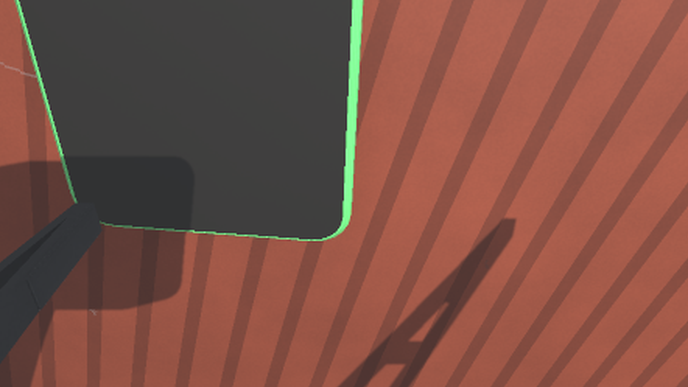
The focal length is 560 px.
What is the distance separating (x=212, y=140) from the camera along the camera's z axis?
14.1 cm

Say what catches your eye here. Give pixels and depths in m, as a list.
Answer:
- phone (196,50): 0.128 m

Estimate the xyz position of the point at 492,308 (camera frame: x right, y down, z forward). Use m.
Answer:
(0.048, 0.037, 0.180)

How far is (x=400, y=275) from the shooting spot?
0.174 meters

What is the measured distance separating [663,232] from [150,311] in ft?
0.533

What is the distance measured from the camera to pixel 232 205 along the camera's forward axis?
153 mm

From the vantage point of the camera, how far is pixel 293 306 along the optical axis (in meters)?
0.186

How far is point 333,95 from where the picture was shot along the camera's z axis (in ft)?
0.430

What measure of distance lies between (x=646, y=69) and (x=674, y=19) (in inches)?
0.50

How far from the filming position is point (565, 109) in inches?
5.37

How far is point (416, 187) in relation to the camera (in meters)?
0.154

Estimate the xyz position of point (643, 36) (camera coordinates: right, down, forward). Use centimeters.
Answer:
(6.9, -3.6, 12.4)

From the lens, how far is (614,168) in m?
0.145
